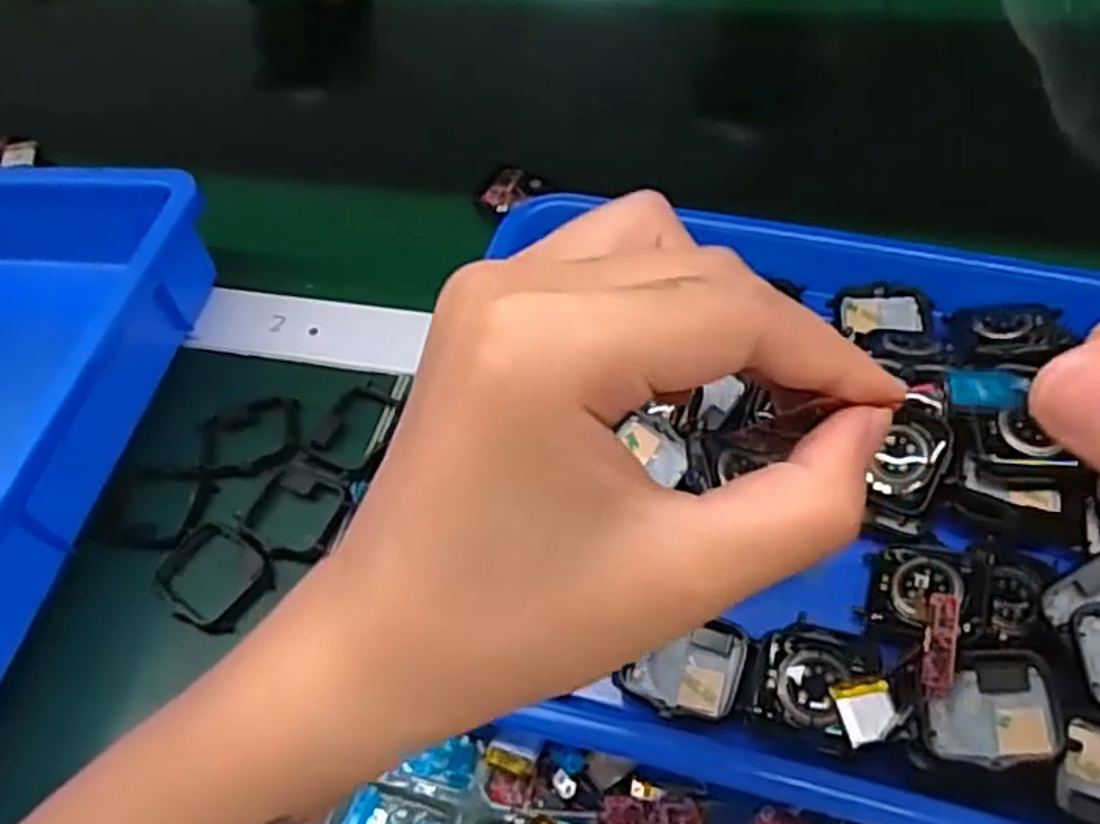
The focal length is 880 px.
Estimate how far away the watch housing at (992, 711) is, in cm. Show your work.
Edge pixels: (921, 714), (1060, 714)
Physical size ≈ 4.4 cm
Apparent size = 1060 − 921 = 139 px
Distance = focal length × physical size / apparent size = 880 × 4.4 / 139 = 27.9 cm
